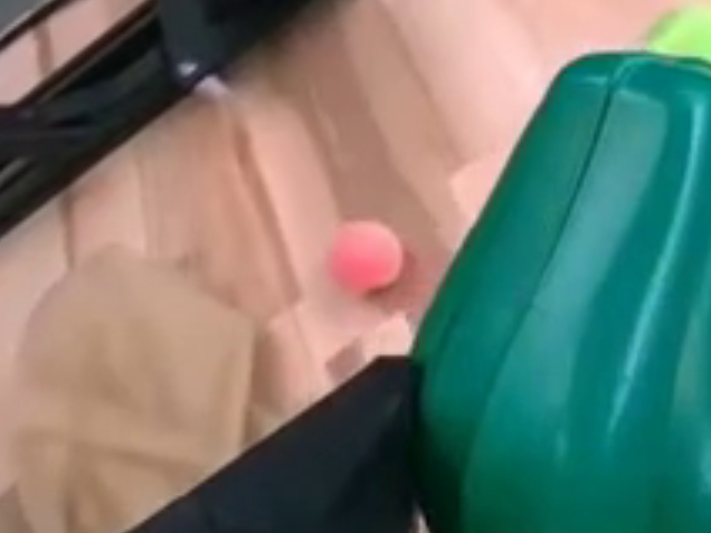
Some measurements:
Q1. Quick one: the dark green pepper at x=638, y=350 or point x=457, y=122, which is farther out from the camera?
A1. Point x=457, y=122

Q2. the camera and point x=575, y=310 less than 170 mm apart? Return a boolean.
A2. True

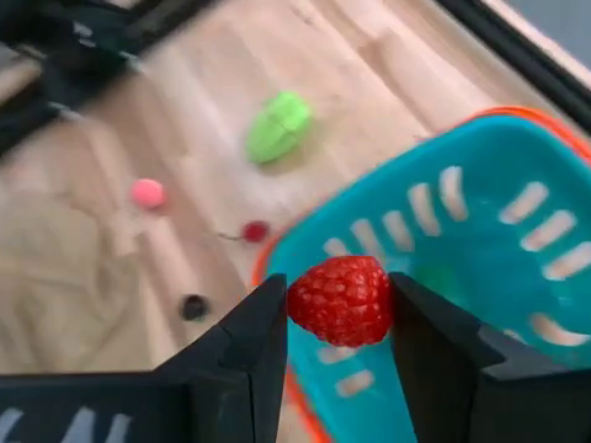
Q3. Quick one: point x=299, y=84 or the red raspberry at x=341, y=299, which is farther out from the camera?
A3. Point x=299, y=84

Q4. the camera and point x=473, y=406 less than 100 mm apart? Return a boolean.
A4. True

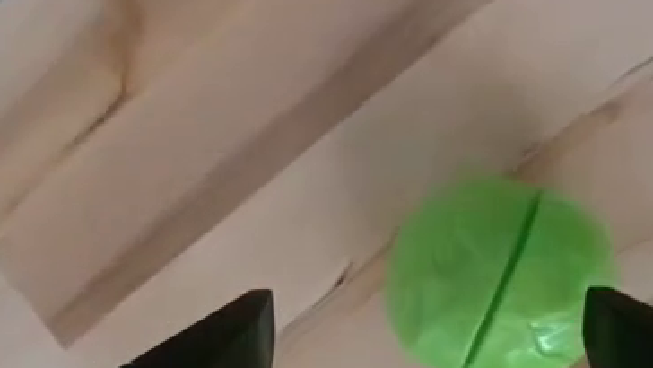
Q5. Quick one: point x=300, y=257 or the round light green produce ball at x=501, y=284, which is farther out from the camera?
A5. Point x=300, y=257

Q6. the camera and point x=160, y=329 less than 80 mm apart? Return a boolean.
A6. False

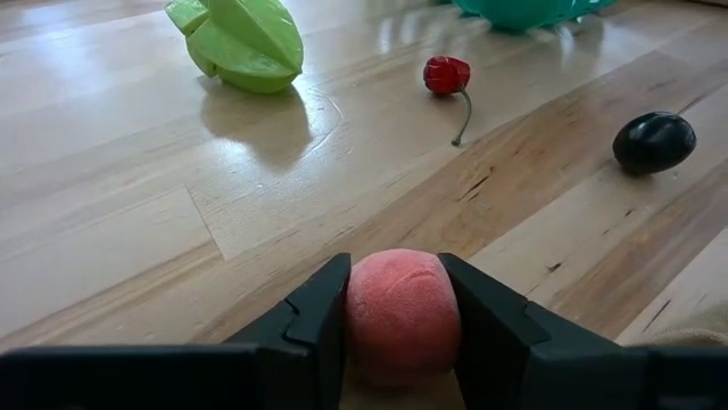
Q7. Quick one: point x=613, y=91 or the fuzzy pink-red toy ball at x=403, y=310, which is farther out from the camera?
A7. Point x=613, y=91

Q8. the camera and point x=19, y=101 less than 400 mm apart? Return a boolean.
A8. True

